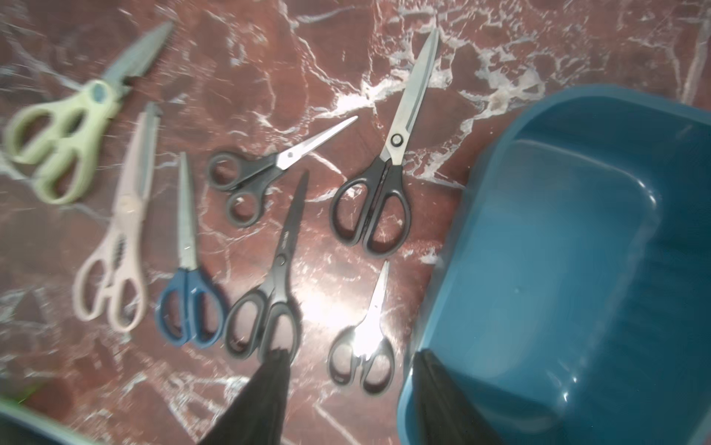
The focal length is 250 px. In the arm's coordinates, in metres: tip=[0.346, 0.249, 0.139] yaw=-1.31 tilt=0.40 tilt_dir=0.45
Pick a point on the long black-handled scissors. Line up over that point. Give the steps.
Long black-handled scissors: at (280, 262)
Going straight down, the gripper lands at: (362, 269)
Offset right in the image: about -0.072 m
Offset up in the image: about 0.006 m
Image right, in the arm's axes = (cos(yaw), sin(yaw)) = (cos(-1.31), sin(-1.31)) = (0.258, -0.966)
Image up, in the arm's axes = (-sin(yaw), cos(yaw)) = (0.966, 0.258)
Move = offset right * image right + offset up * image up = -0.072 * (0.258, -0.966) + 0.006 * (0.966, 0.258) = (-0.013, 0.071) m
Target = tip + move = (0.346, 0.249) + (-0.013, 0.071) = (0.333, 0.320) m
Length of the move = sqrt((-0.013)^2 + 0.071^2) = 0.072 m
Lined up already (within 0.02 m)? 0.072 >= 0.02, so no
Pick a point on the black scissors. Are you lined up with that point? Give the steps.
Black scissors: at (369, 208)
Going straight down, the gripper lands at: (362, 269)
Offset right in the image: about 0.005 m
Offset up in the image: about 0.050 m
Image right, in the arm's axes = (cos(yaw), sin(yaw)) = (cos(-1.31), sin(-1.31)) = (0.258, -0.966)
Image up, in the arm's axes = (-sin(yaw), cos(yaw)) = (0.966, 0.258)
Move = offset right * image right + offset up * image up = 0.005 * (0.258, -0.966) + 0.050 * (0.966, 0.258) = (0.050, 0.008) m
Target = tip + move = (0.346, 0.249) + (0.050, 0.008) = (0.396, 0.257) m
Length of the move = sqrt(0.050^2 + 0.008^2) = 0.051 m
Lined up (within 0.02 m)? 0.051 >= 0.02, so no
